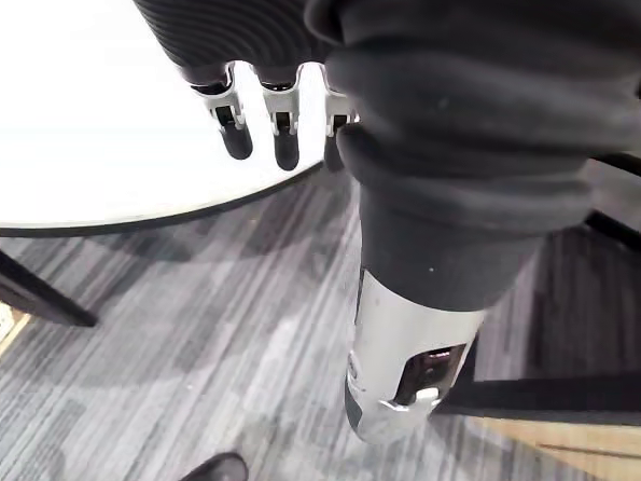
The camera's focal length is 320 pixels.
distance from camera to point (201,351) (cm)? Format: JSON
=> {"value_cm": 56}
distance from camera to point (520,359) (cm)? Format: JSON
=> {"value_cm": 73}
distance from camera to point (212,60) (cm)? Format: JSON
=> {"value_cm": 9}
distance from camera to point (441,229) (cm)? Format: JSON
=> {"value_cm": 7}
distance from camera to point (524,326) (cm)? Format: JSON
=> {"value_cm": 77}
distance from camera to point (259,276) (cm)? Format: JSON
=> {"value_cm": 63}
